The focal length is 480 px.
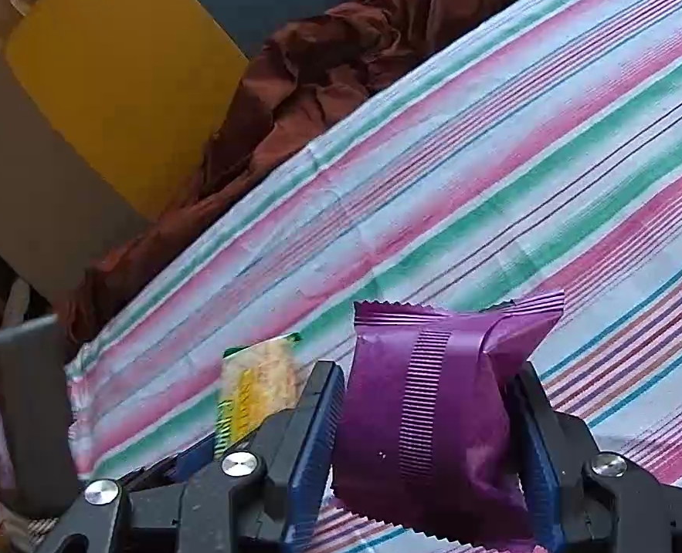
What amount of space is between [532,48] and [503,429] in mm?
291

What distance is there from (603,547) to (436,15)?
1.712ft

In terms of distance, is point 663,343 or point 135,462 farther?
point 135,462

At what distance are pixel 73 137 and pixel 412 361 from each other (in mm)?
942

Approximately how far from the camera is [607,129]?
0.722 ft

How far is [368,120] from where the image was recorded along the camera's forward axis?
347mm

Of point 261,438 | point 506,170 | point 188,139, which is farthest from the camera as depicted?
point 188,139

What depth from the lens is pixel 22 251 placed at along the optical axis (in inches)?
36.57

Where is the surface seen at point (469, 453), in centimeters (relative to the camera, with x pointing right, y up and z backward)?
(2.3, -3.4, -8.4)

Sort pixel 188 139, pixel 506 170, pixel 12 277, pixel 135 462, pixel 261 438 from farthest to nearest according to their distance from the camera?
1. pixel 12 277
2. pixel 188 139
3. pixel 135 462
4. pixel 506 170
5. pixel 261 438

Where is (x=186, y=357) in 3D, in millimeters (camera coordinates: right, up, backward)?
(-116, -60, -336)

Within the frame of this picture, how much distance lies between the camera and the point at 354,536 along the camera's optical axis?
0.196 m

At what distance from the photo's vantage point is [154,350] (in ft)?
1.201

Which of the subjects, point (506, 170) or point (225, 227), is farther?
point (225, 227)

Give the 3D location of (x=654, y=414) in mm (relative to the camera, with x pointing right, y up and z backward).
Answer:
(116, -55, -146)

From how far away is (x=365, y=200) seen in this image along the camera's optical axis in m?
0.305

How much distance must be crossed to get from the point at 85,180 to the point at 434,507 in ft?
3.194

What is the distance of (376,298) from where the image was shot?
25.9 cm

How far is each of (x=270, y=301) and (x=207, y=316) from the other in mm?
65

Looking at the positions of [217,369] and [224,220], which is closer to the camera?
[217,369]

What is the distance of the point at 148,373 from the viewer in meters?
0.356

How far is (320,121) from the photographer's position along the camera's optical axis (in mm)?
465

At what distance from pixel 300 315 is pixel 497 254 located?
0.124m
